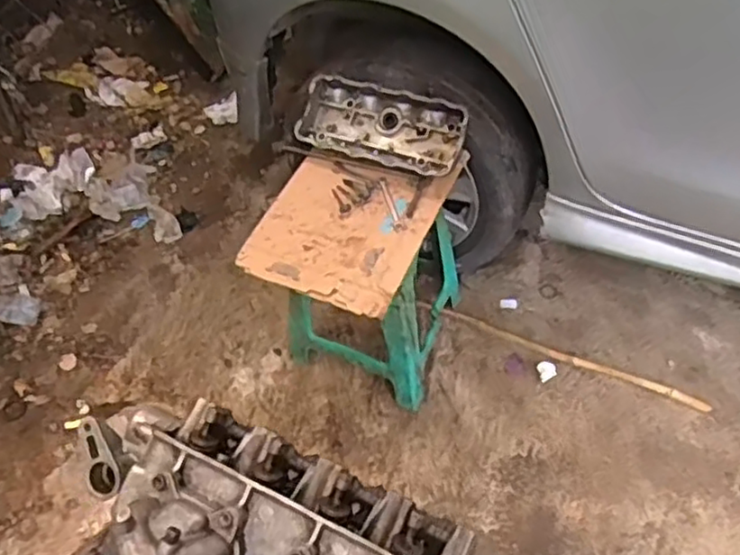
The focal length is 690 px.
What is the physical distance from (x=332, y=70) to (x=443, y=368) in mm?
687

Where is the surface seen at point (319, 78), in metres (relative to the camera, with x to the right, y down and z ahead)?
(-0.096, -0.378, 1.319)

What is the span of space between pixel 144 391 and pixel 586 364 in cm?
98.6

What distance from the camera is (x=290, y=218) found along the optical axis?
1258 mm

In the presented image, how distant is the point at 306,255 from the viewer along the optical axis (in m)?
1.21

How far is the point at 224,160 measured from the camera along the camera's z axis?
6.209 feet

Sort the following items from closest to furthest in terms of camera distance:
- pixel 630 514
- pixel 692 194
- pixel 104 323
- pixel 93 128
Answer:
1. pixel 692 194
2. pixel 630 514
3. pixel 104 323
4. pixel 93 128

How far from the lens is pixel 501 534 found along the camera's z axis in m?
1.36

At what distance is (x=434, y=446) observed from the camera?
4.784ft

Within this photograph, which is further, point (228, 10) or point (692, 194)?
point (228, 10)

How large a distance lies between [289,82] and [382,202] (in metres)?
0.79

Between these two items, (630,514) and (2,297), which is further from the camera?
(2,297)

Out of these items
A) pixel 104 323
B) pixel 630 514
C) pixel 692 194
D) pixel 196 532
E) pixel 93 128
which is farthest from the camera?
pixel 93 128

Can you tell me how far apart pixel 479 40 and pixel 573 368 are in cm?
75.6

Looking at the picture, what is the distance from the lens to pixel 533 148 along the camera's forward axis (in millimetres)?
1371

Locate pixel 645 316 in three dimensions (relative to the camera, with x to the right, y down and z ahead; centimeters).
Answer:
(64.1, 9.1, 160.4)

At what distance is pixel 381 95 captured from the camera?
1.30m

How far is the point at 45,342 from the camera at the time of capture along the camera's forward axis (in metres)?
1.60

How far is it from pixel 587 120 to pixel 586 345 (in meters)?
0.59

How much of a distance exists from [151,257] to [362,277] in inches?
30.72

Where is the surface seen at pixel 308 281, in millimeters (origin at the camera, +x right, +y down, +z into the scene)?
(-102, 7, 1161)

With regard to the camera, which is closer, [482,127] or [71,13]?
[482,127]

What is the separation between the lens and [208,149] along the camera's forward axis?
6.262ft
